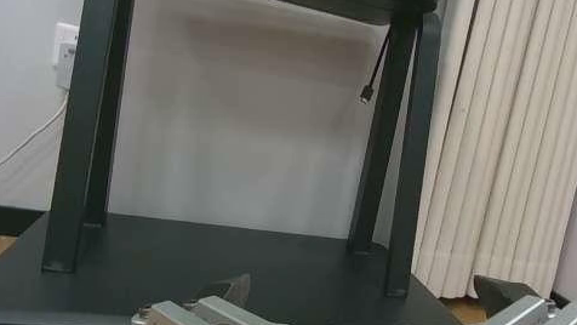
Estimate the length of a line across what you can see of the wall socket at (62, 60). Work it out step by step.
Actual size ≈ 11.9 cm
Edge pixels: (59, 85), (67, 24)
Size in pixels = √((67 − 59)² + (85 − 24)²) = 62 px
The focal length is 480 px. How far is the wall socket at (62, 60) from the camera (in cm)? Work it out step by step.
Depth = focal length × actual size / size in pixels = 480 × 11.9 / 62 = 92.1 cm
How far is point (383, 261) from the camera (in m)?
0.980
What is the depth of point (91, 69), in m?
0.666
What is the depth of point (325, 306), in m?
0.730
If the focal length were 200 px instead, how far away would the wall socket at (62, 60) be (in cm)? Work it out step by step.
Depth = focal length × actual size / size in pixels = 200 × 11.9 / 62 = 38.4 cm
